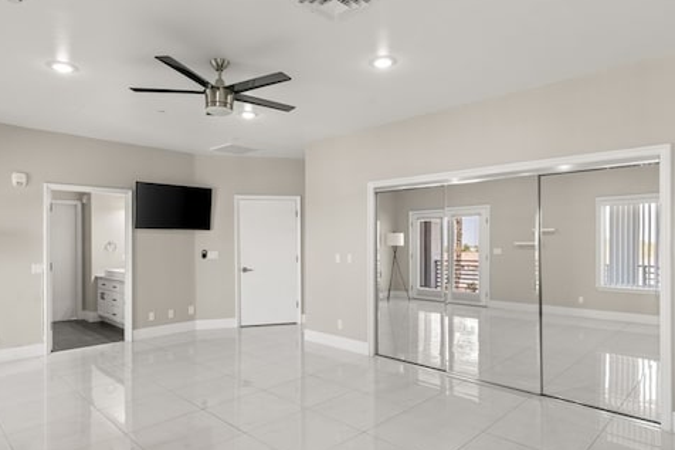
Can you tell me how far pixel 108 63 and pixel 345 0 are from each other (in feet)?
6.79

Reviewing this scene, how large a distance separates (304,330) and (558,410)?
12.4 feet

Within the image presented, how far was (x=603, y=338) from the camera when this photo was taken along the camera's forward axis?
4160 millimetres

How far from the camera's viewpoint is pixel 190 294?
22.1 feet

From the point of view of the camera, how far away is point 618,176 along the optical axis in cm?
370

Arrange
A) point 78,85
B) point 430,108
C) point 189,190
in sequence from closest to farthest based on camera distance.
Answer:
1. point 78,85
2. point 430,108
3. point 189,190

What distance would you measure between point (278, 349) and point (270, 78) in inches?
149

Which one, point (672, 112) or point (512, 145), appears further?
point (512, 145)

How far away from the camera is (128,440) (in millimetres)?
2975

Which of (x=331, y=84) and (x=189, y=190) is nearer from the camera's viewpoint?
(x=331, y=84)

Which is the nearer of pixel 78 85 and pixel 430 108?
pixel 78 85

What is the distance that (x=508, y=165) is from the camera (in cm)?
417

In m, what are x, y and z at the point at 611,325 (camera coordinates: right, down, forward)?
(2.54, 0.94, 3.99)

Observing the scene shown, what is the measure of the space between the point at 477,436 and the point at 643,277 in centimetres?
197

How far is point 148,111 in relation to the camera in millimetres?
4619

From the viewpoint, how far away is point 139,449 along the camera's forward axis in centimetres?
286

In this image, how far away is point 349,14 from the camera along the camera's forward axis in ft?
8.83

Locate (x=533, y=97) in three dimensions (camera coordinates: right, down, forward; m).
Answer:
(1.82, -1.18, 4.03)

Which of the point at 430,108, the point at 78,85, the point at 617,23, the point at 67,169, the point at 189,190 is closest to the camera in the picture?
the point at 617,23

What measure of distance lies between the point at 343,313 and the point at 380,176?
6.13 feet

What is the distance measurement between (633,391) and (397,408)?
2.08 meters

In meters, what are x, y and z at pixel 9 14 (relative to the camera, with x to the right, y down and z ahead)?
(-2.07, -1.32, 2.62)

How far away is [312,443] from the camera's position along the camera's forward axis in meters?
2.97
